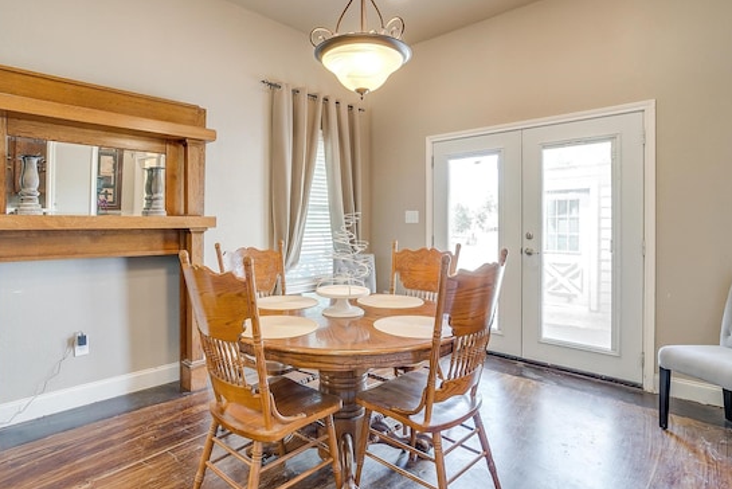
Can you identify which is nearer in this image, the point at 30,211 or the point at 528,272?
the point at 30,211

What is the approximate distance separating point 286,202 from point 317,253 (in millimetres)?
713

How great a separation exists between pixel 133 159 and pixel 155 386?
1.65m

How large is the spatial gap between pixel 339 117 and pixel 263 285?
223cm

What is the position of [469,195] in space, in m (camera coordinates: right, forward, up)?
(0.99, 4.10, 0.47)

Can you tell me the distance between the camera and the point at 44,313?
260 cm

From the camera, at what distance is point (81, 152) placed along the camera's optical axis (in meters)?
2.66

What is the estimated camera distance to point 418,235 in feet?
14.7

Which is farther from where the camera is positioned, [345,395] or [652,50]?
[652,50]

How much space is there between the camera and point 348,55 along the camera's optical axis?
6.54ft

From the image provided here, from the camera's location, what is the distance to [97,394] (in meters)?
2.85

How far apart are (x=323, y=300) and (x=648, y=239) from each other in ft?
7.81

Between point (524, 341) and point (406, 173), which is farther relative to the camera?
point (406, 173)

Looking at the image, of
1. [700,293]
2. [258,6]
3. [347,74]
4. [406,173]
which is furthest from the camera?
[406,173]

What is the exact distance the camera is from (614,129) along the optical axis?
3234 mm

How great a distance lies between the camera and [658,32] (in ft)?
9.91

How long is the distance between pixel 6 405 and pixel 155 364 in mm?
869

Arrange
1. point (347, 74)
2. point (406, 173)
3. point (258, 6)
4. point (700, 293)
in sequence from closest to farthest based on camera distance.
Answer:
point (347, 74)
point (700, 293)
point (258, 6)
point (406, 173)

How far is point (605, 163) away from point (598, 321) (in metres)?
1.23

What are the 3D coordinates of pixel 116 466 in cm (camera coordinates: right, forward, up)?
(-124, 213, -110)

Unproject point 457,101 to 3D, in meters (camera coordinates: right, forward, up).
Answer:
(0.88, 4.11, 1.39)

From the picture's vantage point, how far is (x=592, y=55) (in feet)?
10.9

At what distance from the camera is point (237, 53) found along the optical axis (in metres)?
3.54
